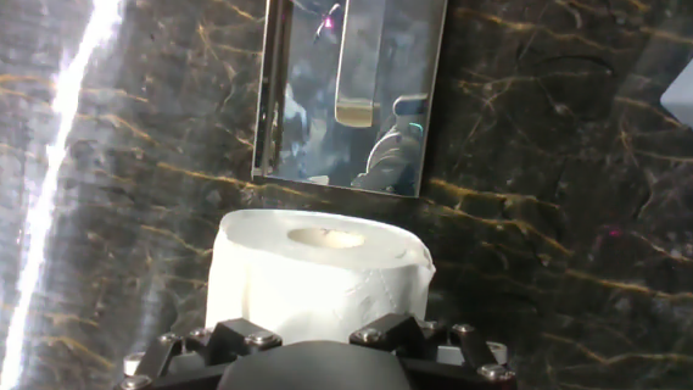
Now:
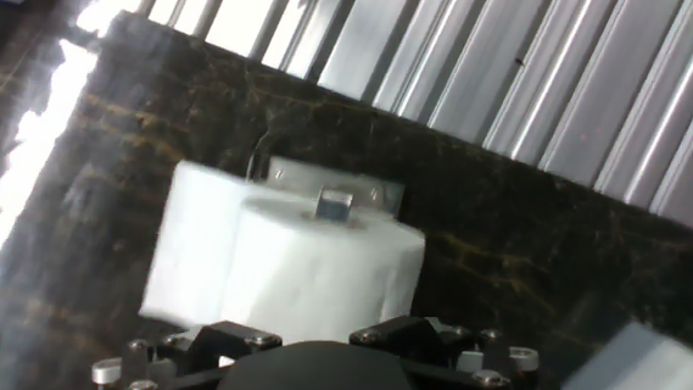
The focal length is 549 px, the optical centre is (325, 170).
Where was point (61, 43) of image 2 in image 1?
out of view
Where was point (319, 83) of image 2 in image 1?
out of view
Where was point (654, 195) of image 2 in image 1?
out of view
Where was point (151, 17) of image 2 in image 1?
out of view
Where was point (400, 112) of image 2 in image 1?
out of view
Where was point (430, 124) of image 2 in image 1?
out of view
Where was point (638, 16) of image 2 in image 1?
out of view
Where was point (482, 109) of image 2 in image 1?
out of view
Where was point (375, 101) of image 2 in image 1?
out of view
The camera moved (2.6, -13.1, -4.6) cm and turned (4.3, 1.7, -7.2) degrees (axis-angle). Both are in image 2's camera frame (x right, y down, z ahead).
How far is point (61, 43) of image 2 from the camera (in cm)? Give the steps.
Same point in image 1: out of view, so can't triangulate
Estimated depth ≈ 37.7 cm
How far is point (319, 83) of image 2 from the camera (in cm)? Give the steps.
Same point in image 1: out of view, so can't triangulate
Estimated depth ≈ 37.2 cm
